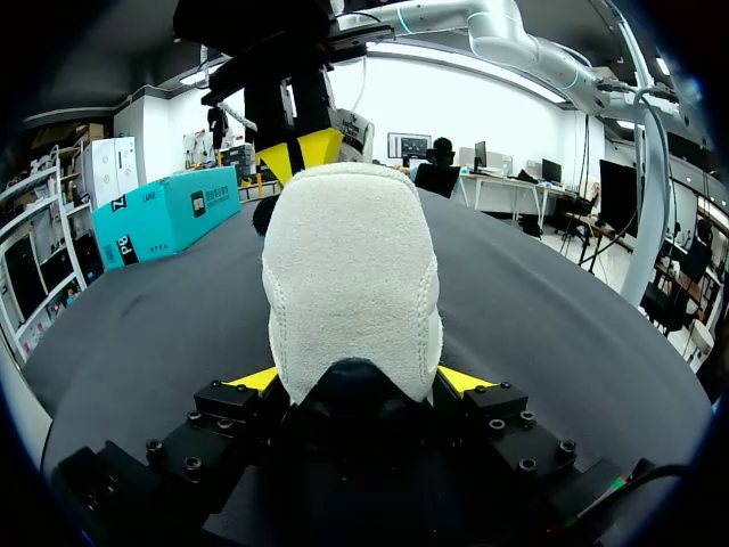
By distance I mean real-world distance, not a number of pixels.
**Question:** What is the Euclidean distance between pixel (268, 266) and pixel (194, 296)?
**Answer:** Around 23 centimetres.

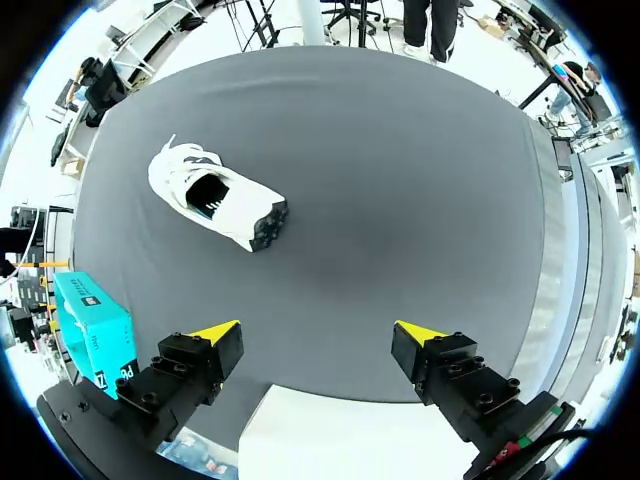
**Question:** What is the Euclidean distance between pixel (160, 280) and pixel (445, 177)?
**Answer:** Around 54 centimetres.

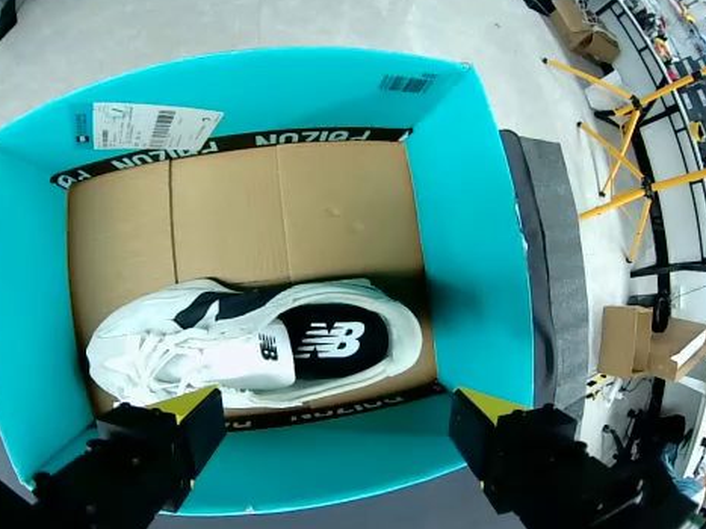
**Question:** What is the Euclidean distance between pixel (331, 414) and pixel (514, 224)?
**Answer:** Around 23 centimetres.

